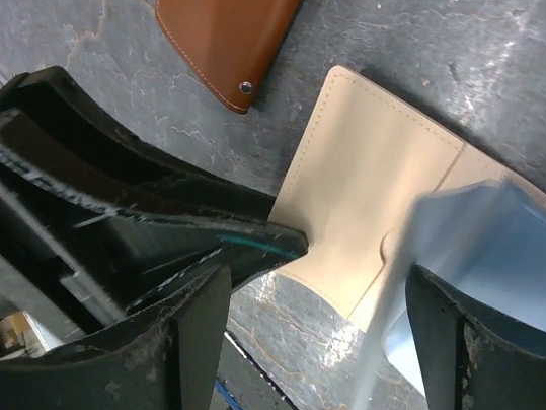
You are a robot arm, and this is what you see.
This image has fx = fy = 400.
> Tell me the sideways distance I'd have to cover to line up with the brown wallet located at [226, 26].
4.1 centimetres left
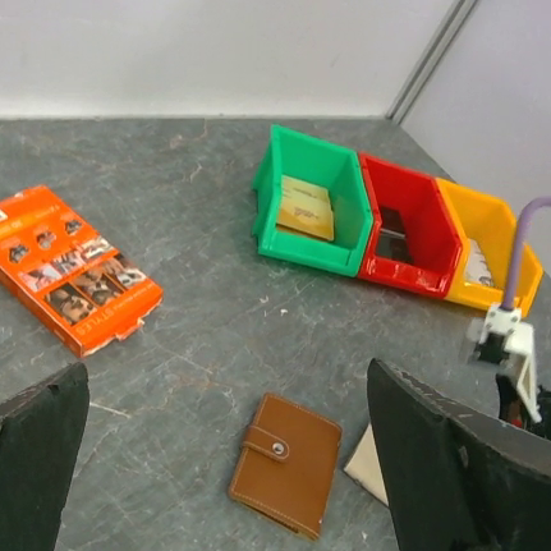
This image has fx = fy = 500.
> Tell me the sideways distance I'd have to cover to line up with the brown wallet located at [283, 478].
4.3 centimetres right
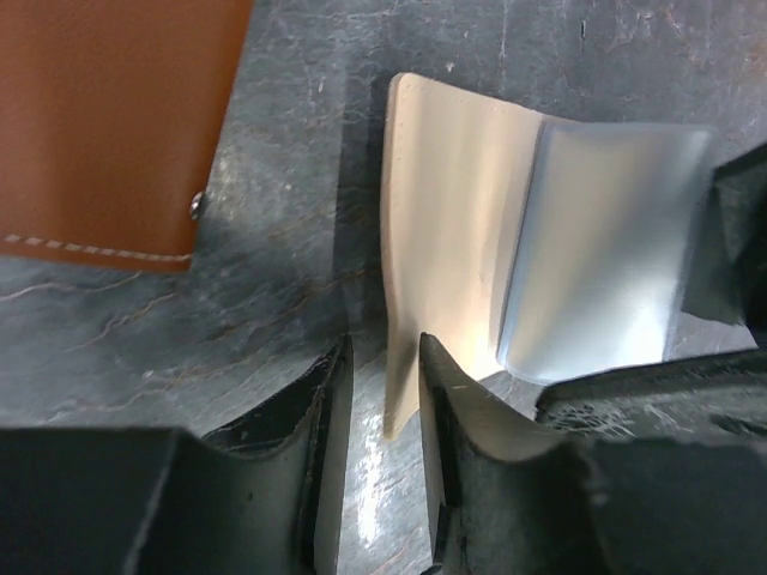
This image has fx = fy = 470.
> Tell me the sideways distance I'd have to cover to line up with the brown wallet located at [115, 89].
4.9 centimetres left
